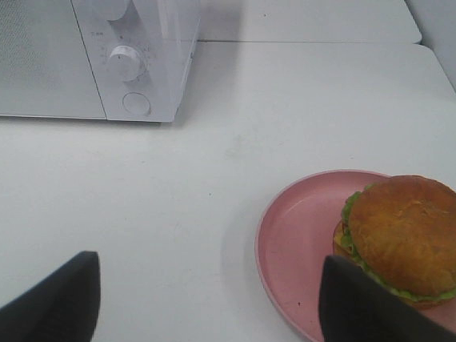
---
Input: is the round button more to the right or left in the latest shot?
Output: Left.
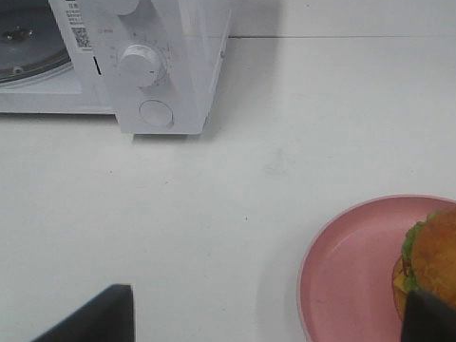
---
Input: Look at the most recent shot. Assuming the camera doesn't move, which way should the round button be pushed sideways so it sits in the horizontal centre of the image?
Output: Right.
